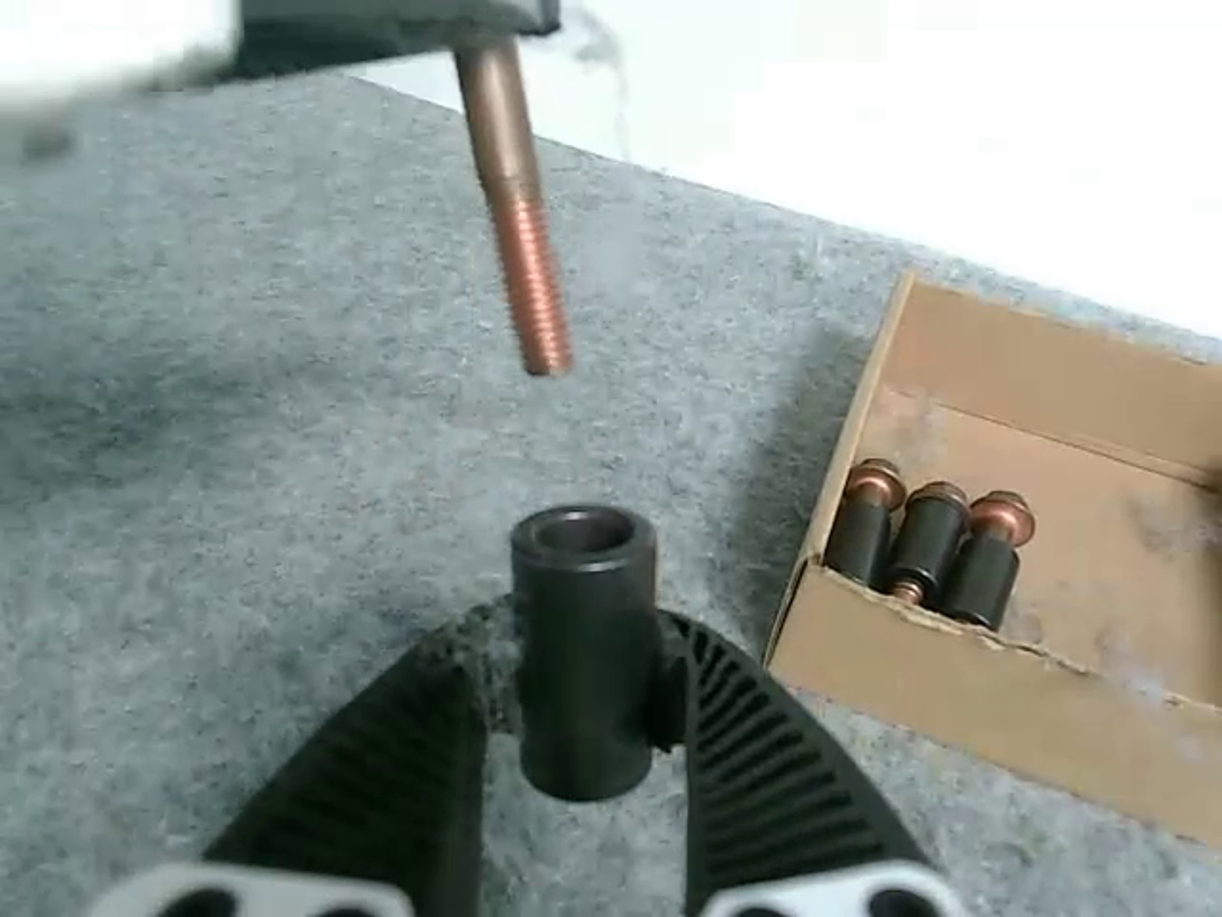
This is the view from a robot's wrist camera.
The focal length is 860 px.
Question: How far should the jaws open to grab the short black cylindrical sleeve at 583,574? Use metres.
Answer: 0.018 m

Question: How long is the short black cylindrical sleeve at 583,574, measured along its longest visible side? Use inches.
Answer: 1.5 in

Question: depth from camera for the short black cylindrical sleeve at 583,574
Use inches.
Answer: 3.9 in

